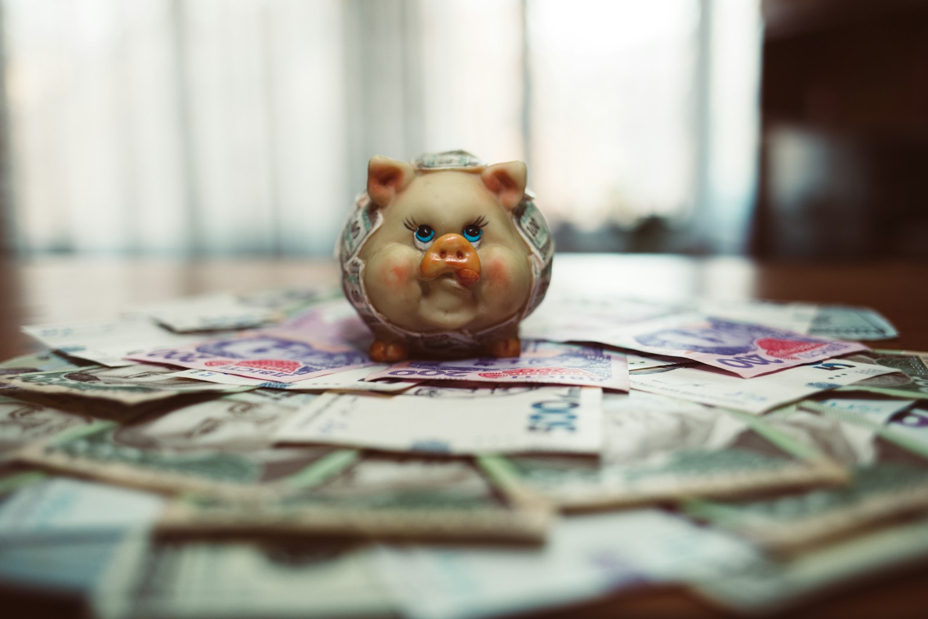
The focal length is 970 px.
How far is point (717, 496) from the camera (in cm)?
37.1
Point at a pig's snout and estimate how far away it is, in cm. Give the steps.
Position in the image: (451, 260)
Endpoints: (422, 256), (479, 264)
Apparent span = sqrt((479 - 422)^2 + (264 - 256)^2) = 58 px
Physical span: about 3.1 cm
Distance = focal length * physical span / apparent span = 970 * 3.1 / 58 = 51.8 cm
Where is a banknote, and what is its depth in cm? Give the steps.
Position in the image: (379, 507)
Endpoints: (165, 512), (546, 504)
Apparent span = sqrt((546 - 165)^2 + (512 - 504)^2) = 381 px
Physical span: about 14.1 cm
Distance = focal length * physical span / apparent span = 970 * 14.1 / 381 = 35.9 cm
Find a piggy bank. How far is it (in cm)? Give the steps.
Position in the image: (445, 256)
Endpoints: (394, 360), (488, 165)
Apparent span = sqrt((488 - 394)^2 + (360 - 165)^2) = 216 px
Physical span: about 12.2 cm
Distance = focal length * physical span / apparent span = 970 * 12.2 / 216 = 54.8 cm
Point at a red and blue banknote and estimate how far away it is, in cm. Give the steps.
Position in the image: (524, 366)
Endpoints: (366, 377), (626, 365)
Apparent span = sqrt((626 - 366)^2 + (377 - 365)^2) = 260 px
Physical span: about 14.5 cm
Distance = focal length * physical span / apparent span = 970 * 14.5 / 260 = 54.1 cm
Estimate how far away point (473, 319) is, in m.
0.54
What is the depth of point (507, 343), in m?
0.57
